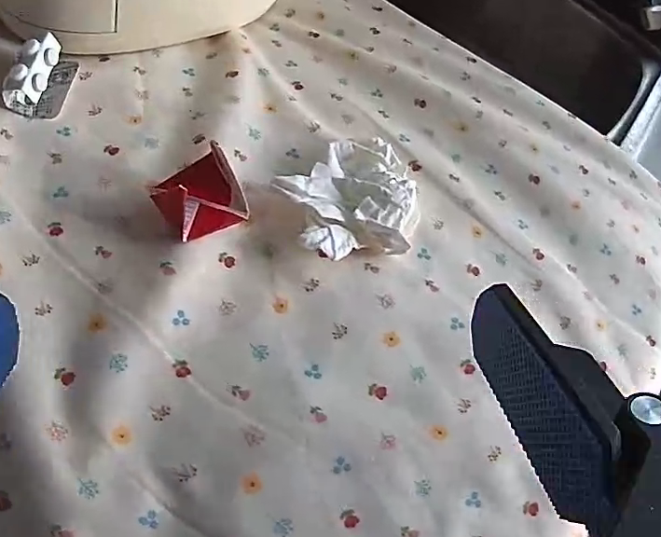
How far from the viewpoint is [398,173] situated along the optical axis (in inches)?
11.75

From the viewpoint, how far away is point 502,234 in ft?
1.008

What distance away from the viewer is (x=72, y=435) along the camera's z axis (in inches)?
7.29

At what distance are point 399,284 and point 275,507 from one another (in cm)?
11.9

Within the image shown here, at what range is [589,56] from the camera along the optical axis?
0.591 m

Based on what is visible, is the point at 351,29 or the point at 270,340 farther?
the point at 351,29

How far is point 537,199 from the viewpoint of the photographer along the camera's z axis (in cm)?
32.9

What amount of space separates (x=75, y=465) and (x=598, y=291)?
0.274m

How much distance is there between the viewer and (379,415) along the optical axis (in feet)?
0.754

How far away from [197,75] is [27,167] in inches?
4.72

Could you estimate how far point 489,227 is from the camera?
30.8cm

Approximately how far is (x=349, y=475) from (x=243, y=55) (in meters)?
0.245

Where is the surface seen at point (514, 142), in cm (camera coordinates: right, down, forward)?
(11.9, -7.5, 34.8)

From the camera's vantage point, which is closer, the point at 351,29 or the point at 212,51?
the point at 212,51

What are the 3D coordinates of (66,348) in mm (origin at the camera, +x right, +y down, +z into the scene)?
(-99, 34, 203)

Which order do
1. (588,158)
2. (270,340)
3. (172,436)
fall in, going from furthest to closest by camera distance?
1. (588,158)
2. (270,340)
3. (172,436)

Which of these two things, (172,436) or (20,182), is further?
(20,182)

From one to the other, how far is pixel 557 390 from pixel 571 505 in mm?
19

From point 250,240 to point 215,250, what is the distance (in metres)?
0.018

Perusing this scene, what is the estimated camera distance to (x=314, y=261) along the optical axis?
265mm

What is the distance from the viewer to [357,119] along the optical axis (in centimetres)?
33.1

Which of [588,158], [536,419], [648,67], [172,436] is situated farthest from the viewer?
[648,67]

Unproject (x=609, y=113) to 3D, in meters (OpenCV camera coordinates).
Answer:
(0.276, -0.133, 0.497)
